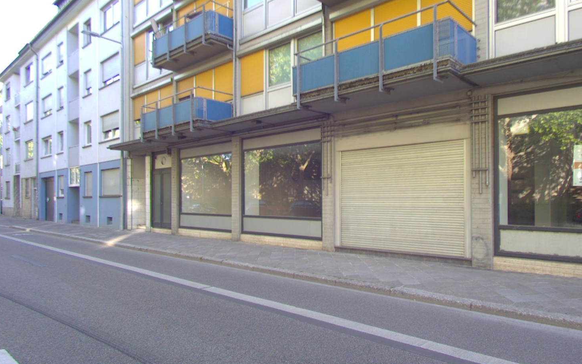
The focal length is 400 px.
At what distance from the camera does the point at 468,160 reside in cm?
799

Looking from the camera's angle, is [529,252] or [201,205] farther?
[201,205]

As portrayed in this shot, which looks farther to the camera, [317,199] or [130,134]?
[317,199]

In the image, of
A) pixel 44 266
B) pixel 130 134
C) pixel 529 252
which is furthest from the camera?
pixel 130 134

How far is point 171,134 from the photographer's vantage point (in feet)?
45.1

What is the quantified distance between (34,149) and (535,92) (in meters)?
33.4

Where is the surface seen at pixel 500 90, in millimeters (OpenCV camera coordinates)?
(4093, -1725, 7555)

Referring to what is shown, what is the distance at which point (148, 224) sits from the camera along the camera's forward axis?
17.6 m

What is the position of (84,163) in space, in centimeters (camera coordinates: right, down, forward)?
(-1159, -101, 2324)

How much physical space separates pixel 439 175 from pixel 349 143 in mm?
2514

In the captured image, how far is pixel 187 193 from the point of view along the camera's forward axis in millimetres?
16378

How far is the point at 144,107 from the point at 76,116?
11862 millimetres

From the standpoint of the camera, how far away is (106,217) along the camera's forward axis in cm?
2088

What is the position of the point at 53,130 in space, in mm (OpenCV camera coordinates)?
(-15859, -3308, 27742)

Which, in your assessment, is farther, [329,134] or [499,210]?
[329,134]

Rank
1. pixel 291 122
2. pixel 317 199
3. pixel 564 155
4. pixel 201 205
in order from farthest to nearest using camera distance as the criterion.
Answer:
pixel 317 199
pixel 201 205
pixel 564 155
pixel 291 122

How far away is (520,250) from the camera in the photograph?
7.25 m

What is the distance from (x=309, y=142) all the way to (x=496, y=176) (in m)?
5.05

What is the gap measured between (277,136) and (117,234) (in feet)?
32.9

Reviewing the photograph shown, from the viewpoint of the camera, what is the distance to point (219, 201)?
57.3ft

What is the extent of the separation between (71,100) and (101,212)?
8.77 meters

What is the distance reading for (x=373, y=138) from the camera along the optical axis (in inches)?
381

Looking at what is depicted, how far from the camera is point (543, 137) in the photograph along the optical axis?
1144cm
